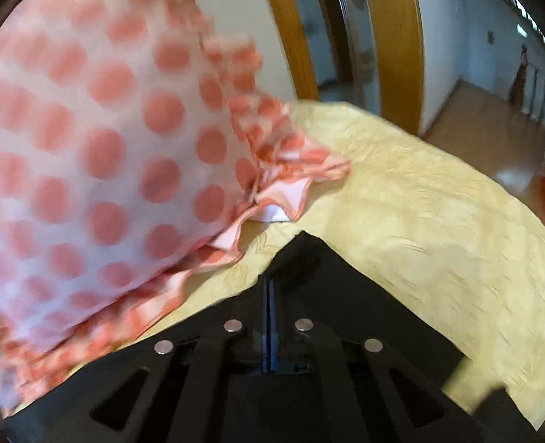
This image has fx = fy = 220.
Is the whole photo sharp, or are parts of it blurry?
Parts are blurry
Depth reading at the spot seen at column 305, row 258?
5.1 inches
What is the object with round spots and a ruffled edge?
A pillow
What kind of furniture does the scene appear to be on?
A bed
